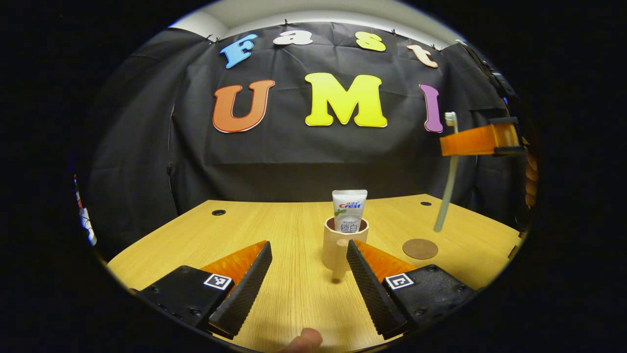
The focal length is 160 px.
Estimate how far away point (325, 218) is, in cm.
46.6
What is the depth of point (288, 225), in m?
0.416
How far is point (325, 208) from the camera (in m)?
0.560
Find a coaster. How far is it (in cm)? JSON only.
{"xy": [419, 248], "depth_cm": 25.5}
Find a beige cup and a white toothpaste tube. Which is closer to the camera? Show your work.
Beige cup: at (336, 238), depth ≈ 21.1 cm
White toothpaste tube: at (349, 199), depth ≈ 19.1 cm
Depths: 19.1 < 21.1
Answer: white toothpaste tube
